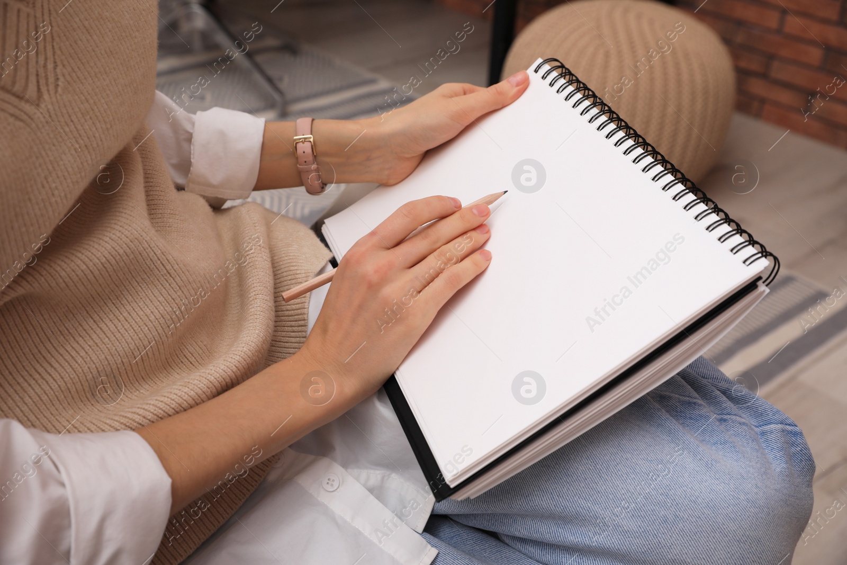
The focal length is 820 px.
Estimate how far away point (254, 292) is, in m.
0.571
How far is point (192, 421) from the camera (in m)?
0.492
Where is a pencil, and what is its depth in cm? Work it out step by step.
Pixel: (331, 274)
Edges: (282, 299), (507, 190)
Size in the image = √((507 - 282)² + (299 - 190)²) = 250 px
True size ≈ 17.3 cm
Depth = focal length · true size / size in the image = 820 · 17.3 / 250 = 56.7 cm
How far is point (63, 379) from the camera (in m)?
0.497
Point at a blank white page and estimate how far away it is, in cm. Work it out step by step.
Pixel: (547, 272)
Edges: (425, 436), (635, 154)
Size in the image = √((635 - 425)² + (436 - 154)²) = 352 px
True size ≈ 21.8 cm
Depth = focal length · true size / size in the image = 820 · 21.8 / 352 = 50.8 cm
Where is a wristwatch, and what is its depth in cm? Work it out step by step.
Pixel: (307, 157)
Edges: (300, 118), (314, 193)
Size in the image = √((314 - 300)² + (193 - 118)²) = 76 px
True size ≈ 6.4 cm
Depth = focal length · true size / size in the image = 820 · 6.4 / 76 = 69.1 cm
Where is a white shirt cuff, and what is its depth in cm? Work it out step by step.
Pixel: (225, 153)
Edges: (217, 196), (234, 110)
Size in the image = √((234 - 217)² + (196 - 110)²) = 88 px
True size ≈ 7.2 cm
Depth = focal length · true size / size in the image = 820 · 7.2 / 88 = 67.1 cm
